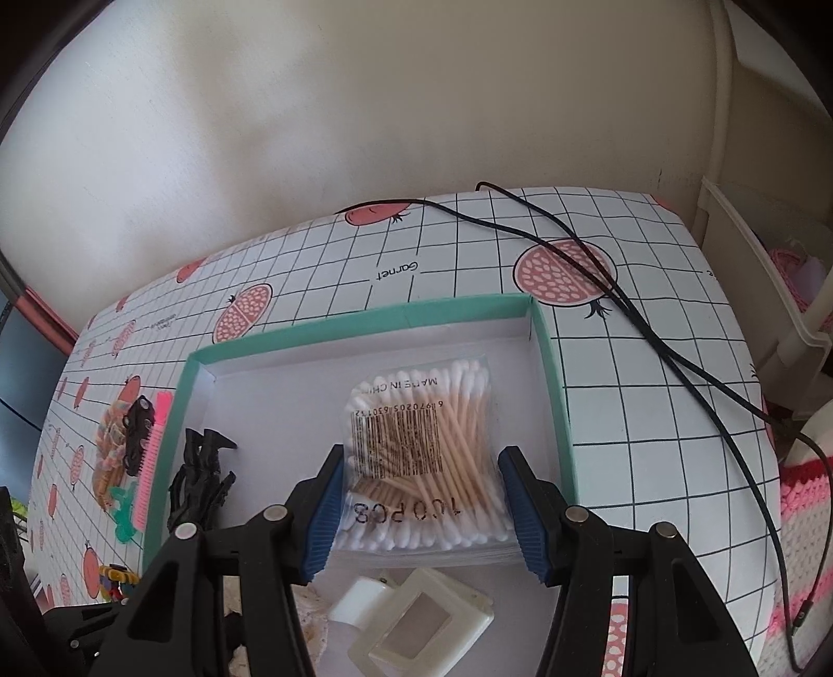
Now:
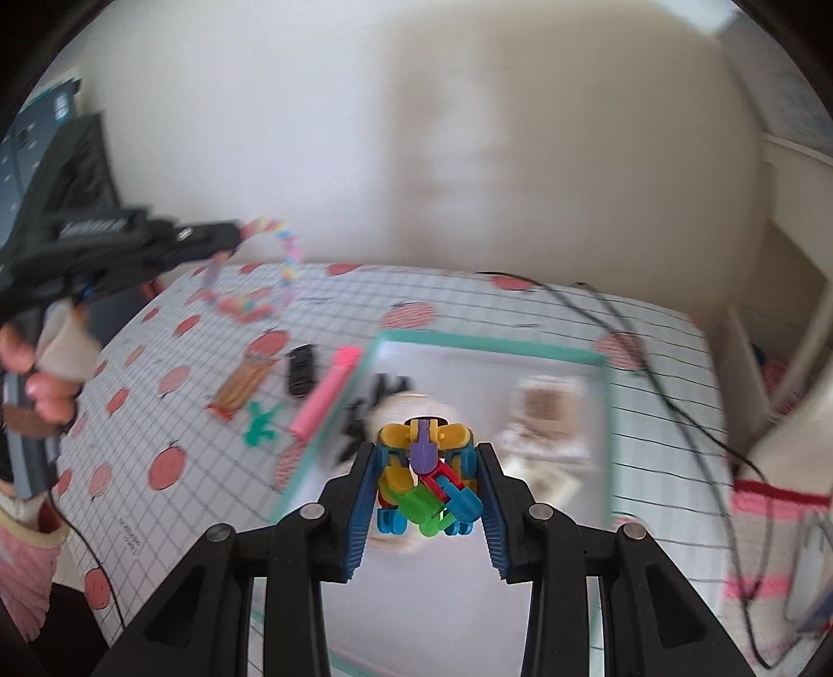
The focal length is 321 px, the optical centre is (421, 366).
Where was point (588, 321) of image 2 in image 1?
[498, 234]
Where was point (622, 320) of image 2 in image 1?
[555, 220]
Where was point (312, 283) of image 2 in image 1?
[163, 301]
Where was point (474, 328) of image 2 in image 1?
[319, 300]
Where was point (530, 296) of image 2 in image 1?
[403, 221]
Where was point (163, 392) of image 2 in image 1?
[72, 485]
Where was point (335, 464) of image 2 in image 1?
hidden
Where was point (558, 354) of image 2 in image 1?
[439, 313]
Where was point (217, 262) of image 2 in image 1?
moved
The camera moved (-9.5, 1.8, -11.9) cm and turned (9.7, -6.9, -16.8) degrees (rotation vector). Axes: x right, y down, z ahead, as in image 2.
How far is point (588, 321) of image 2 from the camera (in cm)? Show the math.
Same point in image 1: (498, 234)
Lens distortion: too large to triangulate
Depth ~ 33.4 cm
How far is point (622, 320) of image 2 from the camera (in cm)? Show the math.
Same point in image 1: (555, 220)
Lens distortion: too large to triangulate
Depth ~ 32.3 cm
